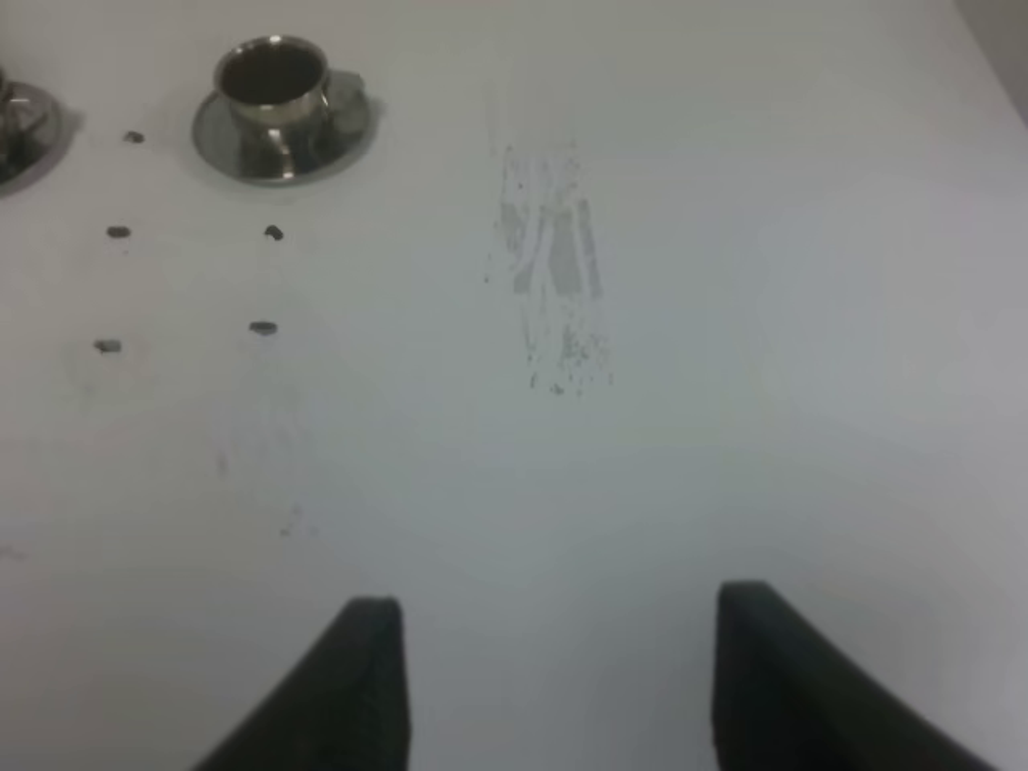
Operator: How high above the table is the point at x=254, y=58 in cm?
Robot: 3.7 centimeters
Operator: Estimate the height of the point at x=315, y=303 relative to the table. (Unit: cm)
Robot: 0.0 centimeters
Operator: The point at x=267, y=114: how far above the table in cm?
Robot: 3.7 centimeters
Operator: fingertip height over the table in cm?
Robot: 23.2 centimeters
